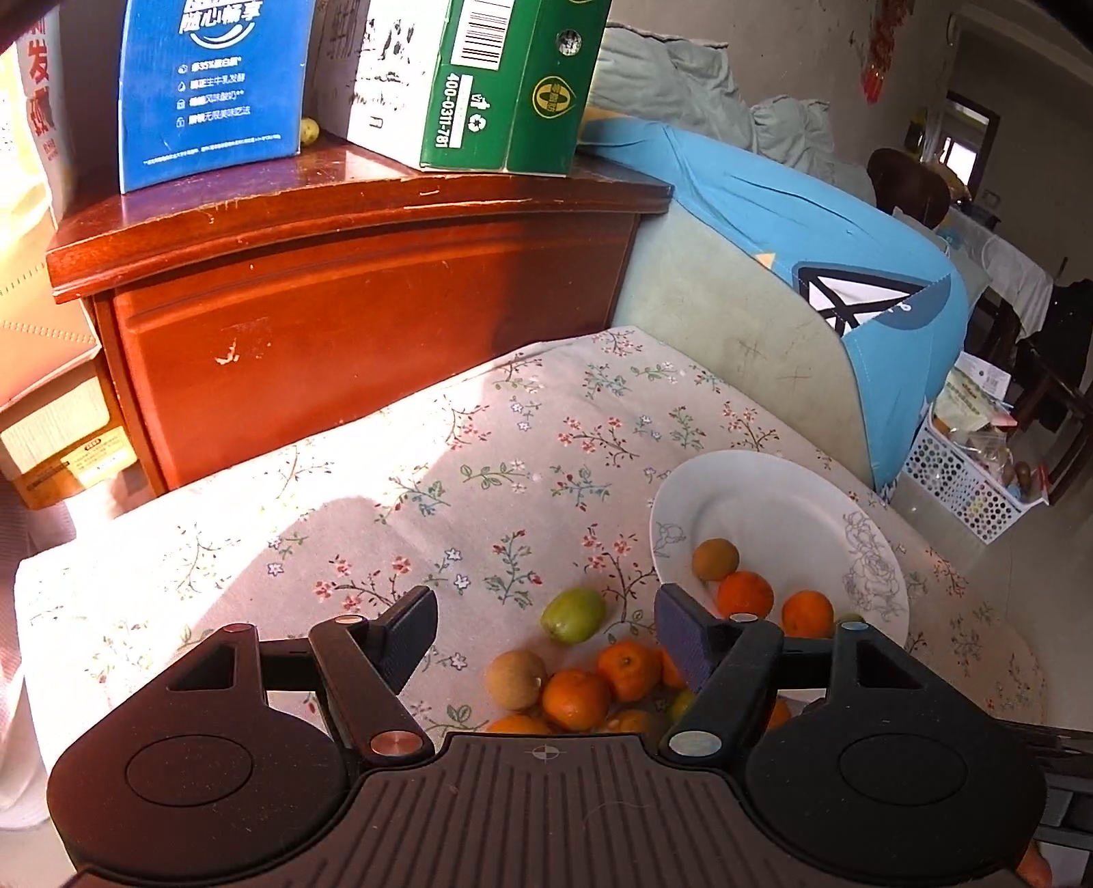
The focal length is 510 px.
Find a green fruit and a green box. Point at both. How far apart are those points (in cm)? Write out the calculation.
Green fruit: pixel (572, 615), depth ≈ 24.4 cm
Green box: pixel (506, 82), depth ≈ 23.9 cm
Difference in the image plane ≈ 30.5 cm
Depth difference = 24.4 - 23.9 = 0.5 cm
Distance = √(difference in the image plane² + depth difference²) = √(30.5² + 0.5²) = 30.5 cm
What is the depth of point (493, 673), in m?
0.214
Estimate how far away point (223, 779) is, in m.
0.046
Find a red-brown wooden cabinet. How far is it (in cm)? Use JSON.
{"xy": [342, 308], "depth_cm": 29.3}
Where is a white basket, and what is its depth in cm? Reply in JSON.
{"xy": [963, 479], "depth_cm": 94.2}
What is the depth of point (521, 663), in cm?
21.6
